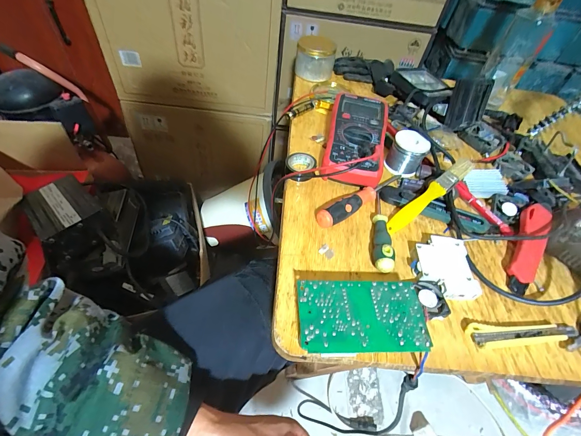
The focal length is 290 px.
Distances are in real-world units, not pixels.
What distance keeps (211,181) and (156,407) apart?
29.22 inches

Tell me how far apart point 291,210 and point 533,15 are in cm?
53.2

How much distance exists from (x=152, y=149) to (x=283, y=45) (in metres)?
0.451

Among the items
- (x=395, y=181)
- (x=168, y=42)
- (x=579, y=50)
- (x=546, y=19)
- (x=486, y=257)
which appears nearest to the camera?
(x=486, y=257)

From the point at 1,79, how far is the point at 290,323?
1023mm

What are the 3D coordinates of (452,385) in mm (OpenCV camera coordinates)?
(418, 434, 762)

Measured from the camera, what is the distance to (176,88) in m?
0.683

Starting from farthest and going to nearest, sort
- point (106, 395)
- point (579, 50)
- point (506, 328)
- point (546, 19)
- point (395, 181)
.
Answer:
point (579, 50), point (546, 19), point (395, 181), point (506, 328), point (106, 395)

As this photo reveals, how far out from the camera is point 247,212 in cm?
78.1

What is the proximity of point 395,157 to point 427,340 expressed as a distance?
278 millimetres

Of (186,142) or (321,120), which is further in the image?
(186,142)

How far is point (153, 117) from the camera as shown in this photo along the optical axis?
0.742 m

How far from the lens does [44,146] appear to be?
68.2 cm

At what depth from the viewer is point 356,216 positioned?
1.312 ft

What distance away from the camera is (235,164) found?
34.45 inches

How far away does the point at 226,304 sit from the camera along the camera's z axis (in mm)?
363

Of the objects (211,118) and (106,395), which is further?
(211,118)

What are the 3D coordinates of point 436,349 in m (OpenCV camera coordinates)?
(0.148, 0.134, 0.299)

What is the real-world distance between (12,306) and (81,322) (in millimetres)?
56

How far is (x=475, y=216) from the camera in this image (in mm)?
410

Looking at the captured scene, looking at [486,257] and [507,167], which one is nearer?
[486,257]

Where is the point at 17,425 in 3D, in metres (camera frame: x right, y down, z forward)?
(-0.218, 0.166, 0.235)

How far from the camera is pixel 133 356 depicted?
0.267 m
